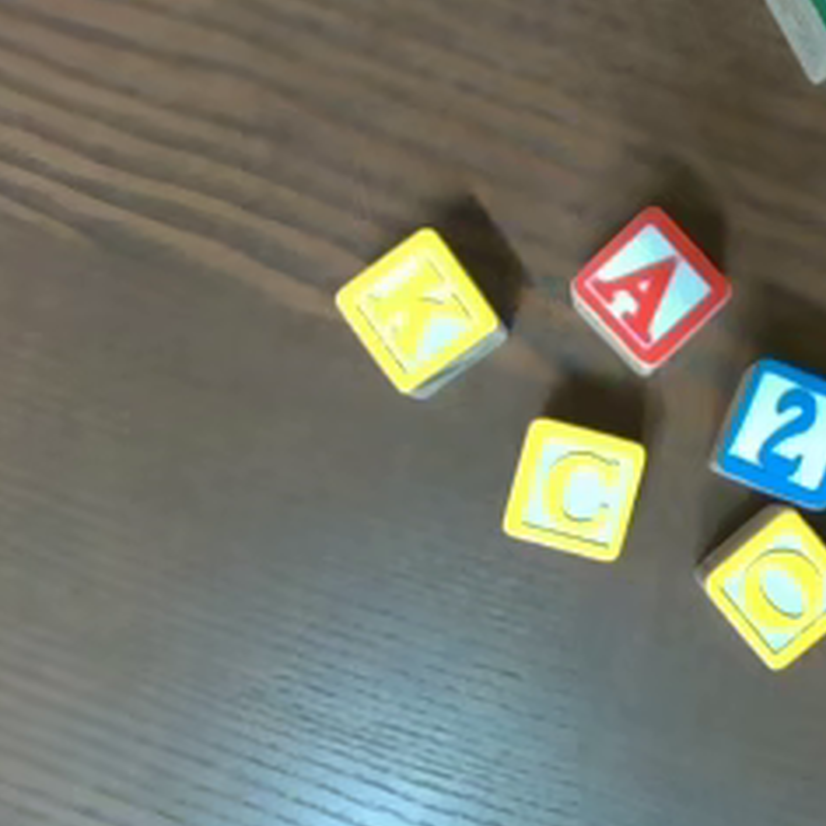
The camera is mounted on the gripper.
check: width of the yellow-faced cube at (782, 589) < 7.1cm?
Yes
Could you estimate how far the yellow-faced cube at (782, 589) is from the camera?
28.0cm
